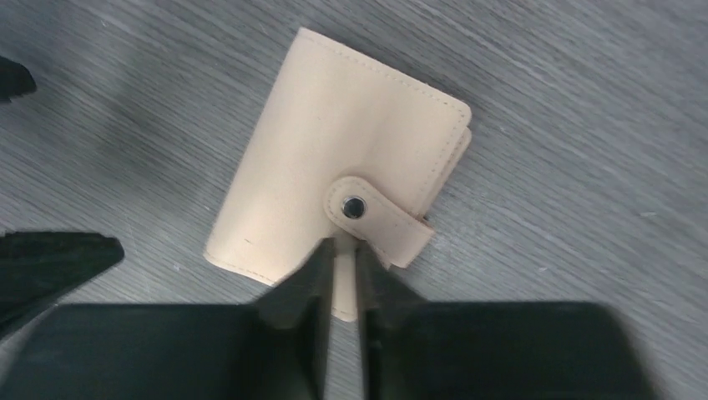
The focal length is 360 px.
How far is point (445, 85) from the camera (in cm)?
14.5
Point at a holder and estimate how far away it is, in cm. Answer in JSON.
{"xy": [334, 142], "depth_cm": 13.9}
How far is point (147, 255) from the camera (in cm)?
17.6
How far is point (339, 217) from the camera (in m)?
0.14
